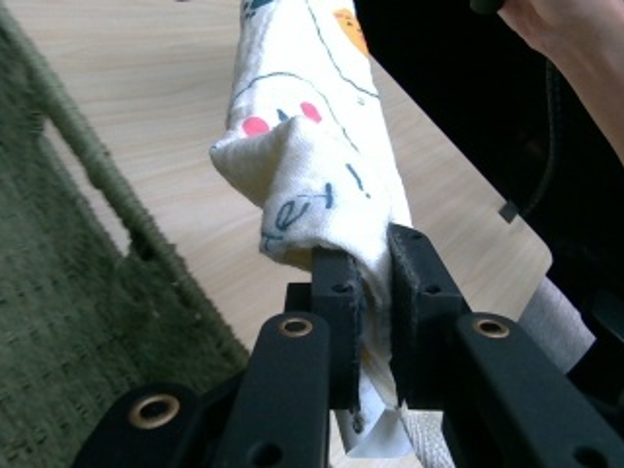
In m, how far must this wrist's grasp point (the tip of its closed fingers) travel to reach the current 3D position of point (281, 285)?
0.21

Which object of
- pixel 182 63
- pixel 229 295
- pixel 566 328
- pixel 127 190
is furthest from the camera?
pixel 566 328

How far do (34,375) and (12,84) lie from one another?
0.465 feet

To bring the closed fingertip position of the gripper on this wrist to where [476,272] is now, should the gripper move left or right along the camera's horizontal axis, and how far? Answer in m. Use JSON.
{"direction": "right", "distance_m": 0.161}

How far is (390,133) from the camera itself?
1.698 ft

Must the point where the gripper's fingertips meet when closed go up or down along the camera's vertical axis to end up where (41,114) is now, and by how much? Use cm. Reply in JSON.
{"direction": "up", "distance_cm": 6.3}

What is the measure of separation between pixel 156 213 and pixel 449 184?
35.2 cm

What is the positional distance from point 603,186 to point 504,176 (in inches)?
10.53

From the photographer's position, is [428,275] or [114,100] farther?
[114,100]

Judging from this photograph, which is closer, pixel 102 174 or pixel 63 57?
pixel 102 174

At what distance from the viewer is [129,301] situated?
20.7 cm

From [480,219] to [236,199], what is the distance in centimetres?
30.8

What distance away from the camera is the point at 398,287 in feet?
0.29

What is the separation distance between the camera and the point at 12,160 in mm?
264

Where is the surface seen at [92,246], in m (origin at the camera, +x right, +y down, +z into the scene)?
(-0.108, 0.006, 0.213)

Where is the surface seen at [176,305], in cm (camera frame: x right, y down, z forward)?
(-5.3, 2.8, 16.8)

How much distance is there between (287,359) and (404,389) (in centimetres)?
3.1

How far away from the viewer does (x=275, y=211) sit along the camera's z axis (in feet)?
0.33

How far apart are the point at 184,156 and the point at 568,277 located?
132.4 cm

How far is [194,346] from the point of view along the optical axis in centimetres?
17.2

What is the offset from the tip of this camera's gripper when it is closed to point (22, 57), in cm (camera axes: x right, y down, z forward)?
(-13.5, -8.1, 6.8)

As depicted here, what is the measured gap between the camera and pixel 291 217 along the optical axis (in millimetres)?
98

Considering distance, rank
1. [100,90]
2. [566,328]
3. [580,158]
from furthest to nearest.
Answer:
[566,328] → [580,158] → [100,90]

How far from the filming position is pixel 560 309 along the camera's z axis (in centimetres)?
149.1

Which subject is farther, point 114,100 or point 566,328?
point 566,328

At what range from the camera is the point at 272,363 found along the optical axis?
62 mm

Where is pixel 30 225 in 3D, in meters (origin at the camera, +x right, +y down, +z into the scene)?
(-0.167, -0.005, 0.257)
